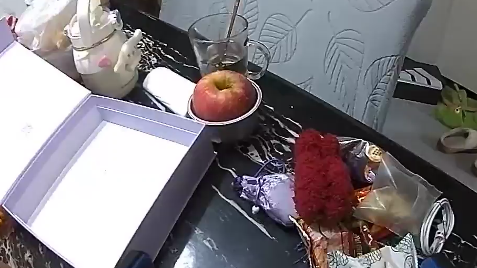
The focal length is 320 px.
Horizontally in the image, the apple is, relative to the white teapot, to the right.
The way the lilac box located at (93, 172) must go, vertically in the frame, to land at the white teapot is up.
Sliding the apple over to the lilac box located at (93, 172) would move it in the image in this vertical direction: down.
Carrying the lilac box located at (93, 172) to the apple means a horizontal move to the right in the frame.
